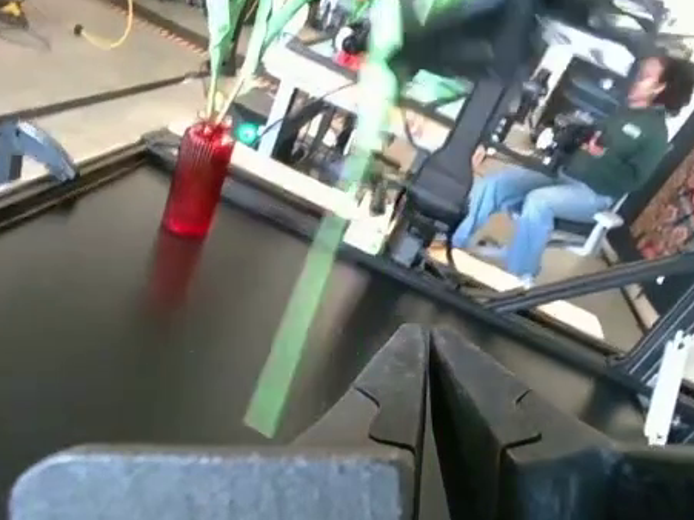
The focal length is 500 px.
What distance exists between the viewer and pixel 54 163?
532 millimetres

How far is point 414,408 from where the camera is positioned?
0.067 meters

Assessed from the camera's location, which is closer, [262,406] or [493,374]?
[493,374]

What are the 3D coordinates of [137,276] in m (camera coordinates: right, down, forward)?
(-0.195, 0.015, 0.481)

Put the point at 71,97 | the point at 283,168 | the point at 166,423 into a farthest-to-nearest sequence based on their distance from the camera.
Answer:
1. the point at 71,97
2. the point at 283,168
3. the point at 166,423

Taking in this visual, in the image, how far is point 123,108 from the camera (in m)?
2.877

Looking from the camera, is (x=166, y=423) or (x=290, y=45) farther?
(x=290, y=45)

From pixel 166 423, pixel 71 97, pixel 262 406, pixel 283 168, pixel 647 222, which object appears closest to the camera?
pixel 166 423

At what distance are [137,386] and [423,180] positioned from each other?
38.1 centimetres

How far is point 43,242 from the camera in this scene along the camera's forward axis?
47.1 cm

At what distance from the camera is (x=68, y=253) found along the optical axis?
472 millimetres

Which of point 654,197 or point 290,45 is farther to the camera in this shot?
point 654,197

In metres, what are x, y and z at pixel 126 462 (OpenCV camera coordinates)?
(-0.015, 0.014, 0.035)

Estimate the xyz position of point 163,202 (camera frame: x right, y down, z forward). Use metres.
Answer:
(-0.213, -0.067, 0.601)

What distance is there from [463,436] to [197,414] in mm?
341

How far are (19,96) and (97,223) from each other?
2.533 metres

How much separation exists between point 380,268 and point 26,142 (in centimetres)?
41.5

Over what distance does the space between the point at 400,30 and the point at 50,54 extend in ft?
11.538

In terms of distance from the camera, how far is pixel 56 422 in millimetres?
334

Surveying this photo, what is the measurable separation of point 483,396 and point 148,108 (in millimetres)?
3291

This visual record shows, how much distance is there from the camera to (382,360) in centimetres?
8.4

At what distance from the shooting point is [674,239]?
308.7 cm

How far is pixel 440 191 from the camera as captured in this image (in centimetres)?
59.6
